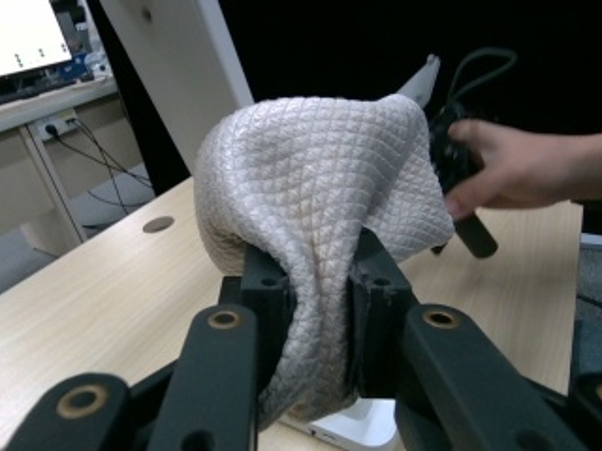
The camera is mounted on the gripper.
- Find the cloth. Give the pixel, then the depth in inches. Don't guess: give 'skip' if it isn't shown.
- 318,198, 3.6 in
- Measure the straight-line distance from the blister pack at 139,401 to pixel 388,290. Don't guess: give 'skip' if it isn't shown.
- skip
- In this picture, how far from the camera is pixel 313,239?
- 3.6 in
